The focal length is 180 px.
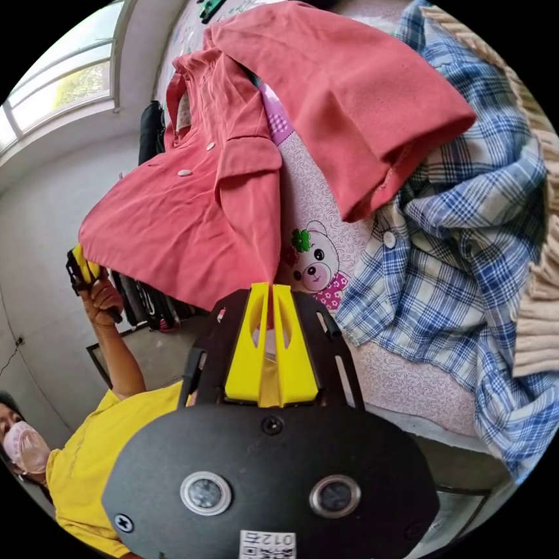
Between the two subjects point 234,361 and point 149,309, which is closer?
point 234,361

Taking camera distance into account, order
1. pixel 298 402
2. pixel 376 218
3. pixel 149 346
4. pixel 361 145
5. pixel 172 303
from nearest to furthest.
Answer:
pixel 298 402 → pixel 361 145 → pixel 376 218 → pixel 172 303 → pixel 149 346

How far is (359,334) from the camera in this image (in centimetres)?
17.3

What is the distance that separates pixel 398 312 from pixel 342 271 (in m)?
0.07

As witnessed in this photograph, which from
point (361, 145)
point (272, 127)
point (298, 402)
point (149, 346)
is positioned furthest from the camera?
point (149, 346)

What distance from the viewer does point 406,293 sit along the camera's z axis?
13.1 cm

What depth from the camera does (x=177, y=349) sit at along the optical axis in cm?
174.6

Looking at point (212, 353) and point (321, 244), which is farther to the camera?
point (321, 244)

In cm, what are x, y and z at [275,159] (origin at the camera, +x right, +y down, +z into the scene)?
(-0.3, -13.4, 17.9)

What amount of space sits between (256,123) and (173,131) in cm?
46.3

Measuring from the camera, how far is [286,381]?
0.204 ft

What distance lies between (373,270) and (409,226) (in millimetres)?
53

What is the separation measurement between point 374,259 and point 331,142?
101 millimetres

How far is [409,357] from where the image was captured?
0.13 m

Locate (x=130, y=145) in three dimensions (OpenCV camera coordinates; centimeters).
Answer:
(-166.8, -156.6, 130.9)

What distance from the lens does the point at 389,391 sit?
0.523ft

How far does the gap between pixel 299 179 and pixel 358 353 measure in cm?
20.4

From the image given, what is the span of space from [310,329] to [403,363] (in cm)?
13.7

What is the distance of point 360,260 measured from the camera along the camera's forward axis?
157mm

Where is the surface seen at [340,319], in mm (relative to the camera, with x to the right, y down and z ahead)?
(66, 42, 187)

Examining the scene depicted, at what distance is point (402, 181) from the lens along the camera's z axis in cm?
8.2

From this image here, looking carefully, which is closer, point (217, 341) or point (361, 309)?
point (217, 341)

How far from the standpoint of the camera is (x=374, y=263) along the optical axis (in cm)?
14.8
